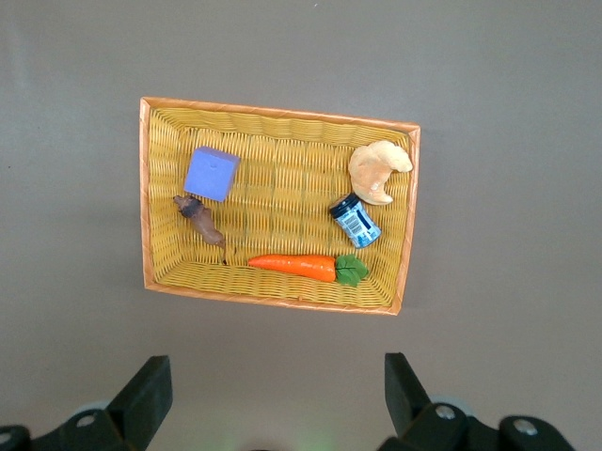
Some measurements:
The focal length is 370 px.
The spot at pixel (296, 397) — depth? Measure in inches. It's 24.7in away.
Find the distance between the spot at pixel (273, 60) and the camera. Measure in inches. Looks like 21.2in.
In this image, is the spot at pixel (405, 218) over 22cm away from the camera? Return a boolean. true
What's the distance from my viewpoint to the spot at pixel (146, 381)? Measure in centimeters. 12.7cm.
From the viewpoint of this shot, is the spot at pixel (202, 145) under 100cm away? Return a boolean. true
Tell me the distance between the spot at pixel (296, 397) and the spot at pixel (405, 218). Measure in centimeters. Straight line: 36.2cm.
